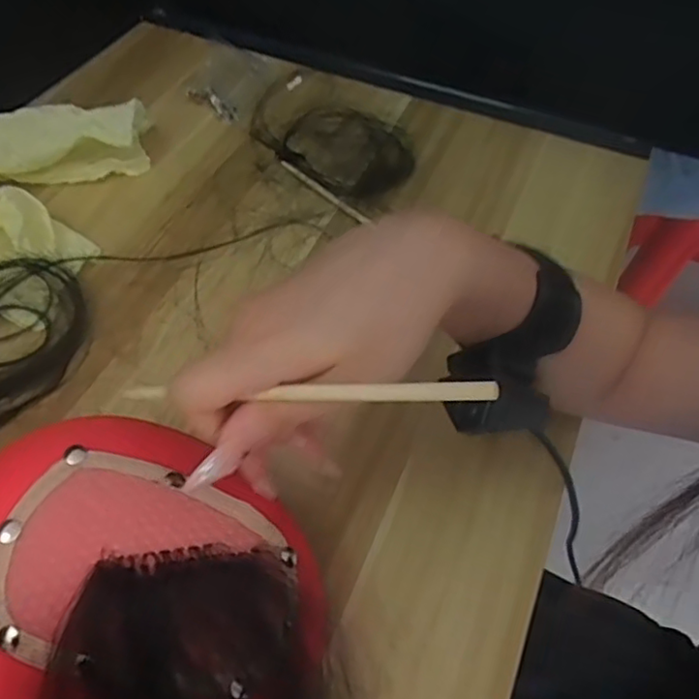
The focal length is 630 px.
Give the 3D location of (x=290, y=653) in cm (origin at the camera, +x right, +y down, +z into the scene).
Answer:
(-2.6, 13.4, 27.7)

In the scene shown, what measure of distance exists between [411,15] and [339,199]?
0.569 ft

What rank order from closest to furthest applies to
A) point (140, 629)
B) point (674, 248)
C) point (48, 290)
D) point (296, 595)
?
point (140, 629) → point (296, 595) → point (48, 290) → point (674, 248)

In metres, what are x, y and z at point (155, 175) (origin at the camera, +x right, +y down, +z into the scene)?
(-0.175, -0.157, 0.567)

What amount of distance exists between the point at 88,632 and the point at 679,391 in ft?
1.045

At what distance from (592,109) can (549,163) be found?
0.232ft

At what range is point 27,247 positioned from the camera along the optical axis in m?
0.472

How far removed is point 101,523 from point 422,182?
1.392 ft

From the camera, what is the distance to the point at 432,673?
0.348 m

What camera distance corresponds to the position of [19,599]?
247 millimetres

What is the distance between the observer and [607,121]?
0.596 metres

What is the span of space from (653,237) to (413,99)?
1.861 feet

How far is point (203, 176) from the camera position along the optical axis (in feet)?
1.883

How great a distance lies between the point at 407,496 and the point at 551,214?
31.1 centimetres

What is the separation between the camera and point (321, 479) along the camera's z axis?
0.370 meters

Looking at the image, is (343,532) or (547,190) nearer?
(343,532)

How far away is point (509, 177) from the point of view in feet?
1.841

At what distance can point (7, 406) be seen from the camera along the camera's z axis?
42.2cm

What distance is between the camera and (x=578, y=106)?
0.601 metres

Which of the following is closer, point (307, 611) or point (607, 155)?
point (307, 611)

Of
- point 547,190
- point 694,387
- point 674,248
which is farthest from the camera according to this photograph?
point 674,248

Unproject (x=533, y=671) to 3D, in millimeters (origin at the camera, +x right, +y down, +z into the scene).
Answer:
(153, 267, 523)
